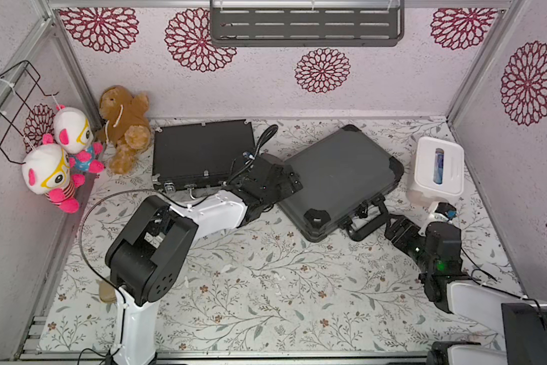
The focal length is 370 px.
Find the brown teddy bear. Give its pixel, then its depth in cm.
(126, 130), 100.4 cm
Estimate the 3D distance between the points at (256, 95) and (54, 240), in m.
0.72
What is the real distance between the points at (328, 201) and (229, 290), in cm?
32.5
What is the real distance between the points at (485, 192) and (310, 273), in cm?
61.5
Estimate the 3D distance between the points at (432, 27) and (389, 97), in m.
0.26
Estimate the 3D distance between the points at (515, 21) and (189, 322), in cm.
110.7
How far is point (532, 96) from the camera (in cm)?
93.1
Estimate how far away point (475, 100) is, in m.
1.17
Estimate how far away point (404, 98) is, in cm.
123.8
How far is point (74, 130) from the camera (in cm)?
94.7
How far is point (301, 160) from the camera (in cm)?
101.0
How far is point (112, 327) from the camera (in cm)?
83.2
